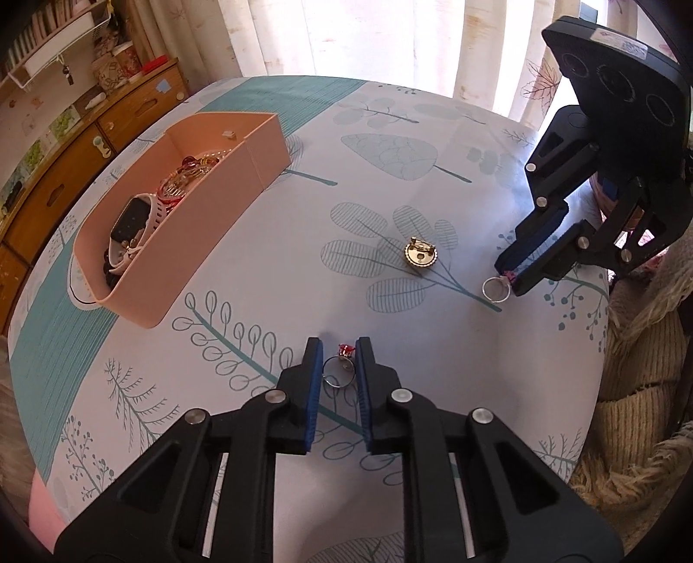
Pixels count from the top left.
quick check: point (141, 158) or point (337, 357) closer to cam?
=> point (337, 357)
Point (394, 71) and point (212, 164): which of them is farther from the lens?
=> point (394, 71)
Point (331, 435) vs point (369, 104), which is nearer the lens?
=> point (331, 435)
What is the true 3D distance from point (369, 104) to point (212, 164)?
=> 18.1 cm
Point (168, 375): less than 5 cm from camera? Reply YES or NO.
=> NO
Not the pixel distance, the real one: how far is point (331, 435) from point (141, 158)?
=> 27.4 cm
